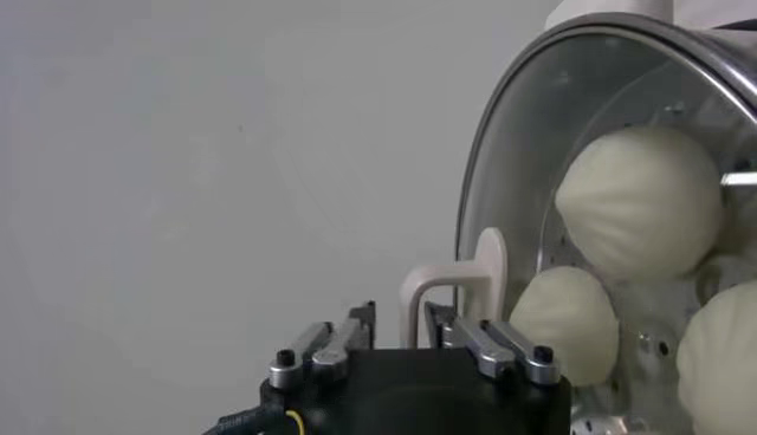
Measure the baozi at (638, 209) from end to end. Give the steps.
True span ≈ 7.2 cm
Opposite edges: (630, 127), (646, 278)
Span in the image = √((646 - 630)² + (278 - 127)²) = 152 px
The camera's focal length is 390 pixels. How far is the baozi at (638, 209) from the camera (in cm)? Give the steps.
Depth = focal length · true span / span in the image = 390 · 7.2 / 152 = 18.5 cm
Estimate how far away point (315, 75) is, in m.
0.486
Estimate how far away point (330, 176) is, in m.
0.500
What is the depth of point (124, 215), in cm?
49.4
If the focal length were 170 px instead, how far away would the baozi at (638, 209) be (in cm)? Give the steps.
Depth = focal length · true span / span in the image = 170 · 7.2 / 152 = 8.1 cm
